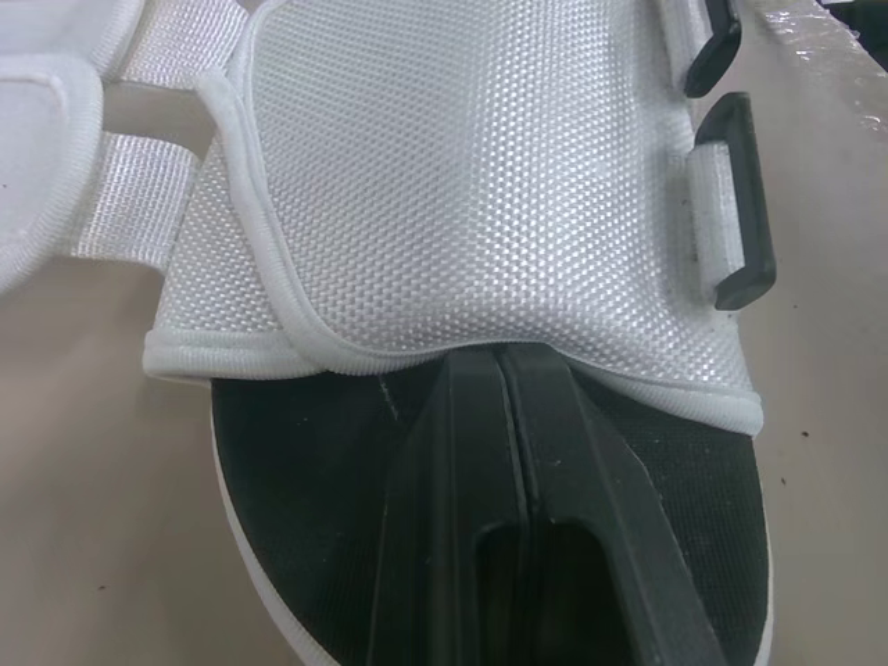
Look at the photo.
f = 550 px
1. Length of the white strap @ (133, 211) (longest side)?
~0.03 metres
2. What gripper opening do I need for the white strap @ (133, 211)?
~0.02 metres
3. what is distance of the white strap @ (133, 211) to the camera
~0.11 metres
